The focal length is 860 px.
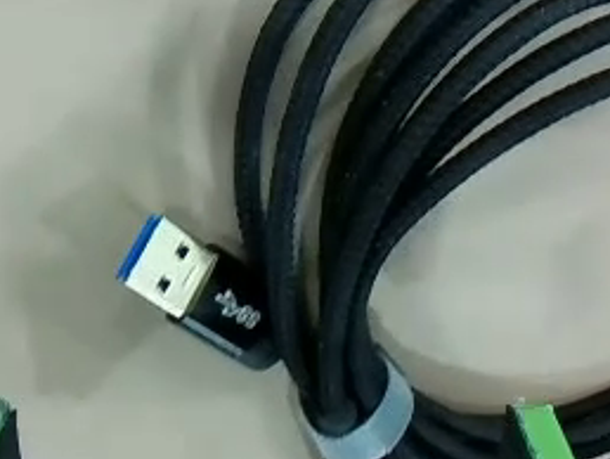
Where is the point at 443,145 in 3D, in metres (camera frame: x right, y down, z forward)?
(0.022, -0.013, 0.132)

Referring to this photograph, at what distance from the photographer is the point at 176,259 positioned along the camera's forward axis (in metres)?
0.134

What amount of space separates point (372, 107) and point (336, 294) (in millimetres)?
30

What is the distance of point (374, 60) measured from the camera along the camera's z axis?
12.7 cm

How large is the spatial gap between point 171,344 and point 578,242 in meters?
0.082

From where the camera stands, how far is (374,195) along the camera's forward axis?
5.10 inches

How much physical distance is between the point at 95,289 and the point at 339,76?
0.057m

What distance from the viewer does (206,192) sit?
5.70 inches

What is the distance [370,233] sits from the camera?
13.2 centimetres

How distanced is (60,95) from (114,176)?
1.7 centimetres

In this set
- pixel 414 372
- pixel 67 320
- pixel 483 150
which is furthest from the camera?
pixel 414 372

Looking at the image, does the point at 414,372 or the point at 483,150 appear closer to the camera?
the point at 483,150

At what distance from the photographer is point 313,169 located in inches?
5.67

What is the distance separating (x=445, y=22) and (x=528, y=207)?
49 millimetres

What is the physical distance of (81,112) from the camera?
0.134 metres

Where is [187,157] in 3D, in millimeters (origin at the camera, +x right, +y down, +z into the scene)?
(-19, -12, 141)

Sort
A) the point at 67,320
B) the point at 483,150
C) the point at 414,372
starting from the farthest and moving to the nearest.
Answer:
the point at 414,372 > the point at 67,320 > the point at 483,150

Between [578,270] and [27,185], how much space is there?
0.354ft

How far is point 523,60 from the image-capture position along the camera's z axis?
5.05 inches

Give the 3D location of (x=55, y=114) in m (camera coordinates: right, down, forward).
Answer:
(-0.040, -0.018, 0.133)

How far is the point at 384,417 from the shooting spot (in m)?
0.152

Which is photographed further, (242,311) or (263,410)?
(263,410)
